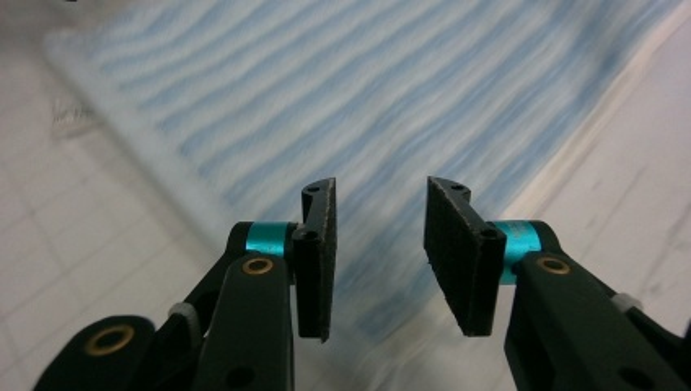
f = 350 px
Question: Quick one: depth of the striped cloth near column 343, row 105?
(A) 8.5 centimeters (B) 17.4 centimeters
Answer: B

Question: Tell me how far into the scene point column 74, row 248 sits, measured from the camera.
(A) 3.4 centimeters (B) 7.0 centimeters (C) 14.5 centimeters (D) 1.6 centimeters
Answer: C

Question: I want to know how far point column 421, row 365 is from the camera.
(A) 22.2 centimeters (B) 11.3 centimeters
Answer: B

